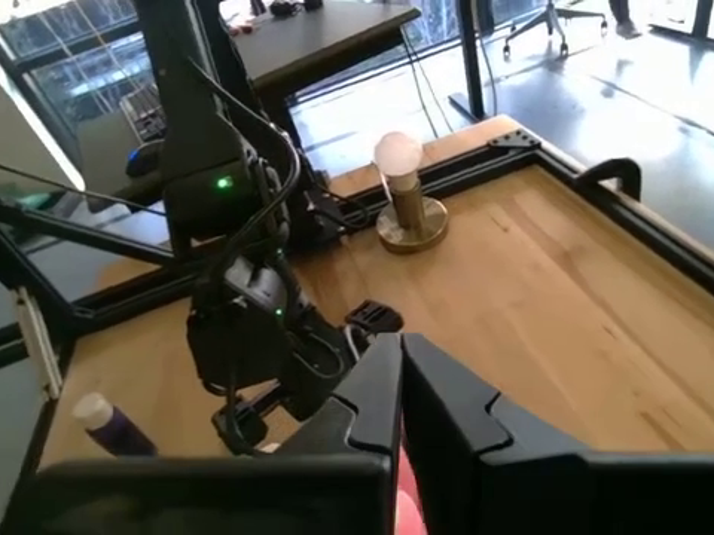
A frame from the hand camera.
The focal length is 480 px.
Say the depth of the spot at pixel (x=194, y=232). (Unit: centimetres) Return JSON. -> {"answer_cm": 34.3}
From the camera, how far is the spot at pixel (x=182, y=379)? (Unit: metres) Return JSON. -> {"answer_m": 0.574}
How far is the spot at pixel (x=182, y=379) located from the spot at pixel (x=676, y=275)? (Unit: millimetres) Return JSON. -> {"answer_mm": 558}
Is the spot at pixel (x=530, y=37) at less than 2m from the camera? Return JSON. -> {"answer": false}
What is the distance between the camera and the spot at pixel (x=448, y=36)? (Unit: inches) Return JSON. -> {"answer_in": 132.7}
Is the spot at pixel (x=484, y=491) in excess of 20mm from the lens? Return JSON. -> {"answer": true}
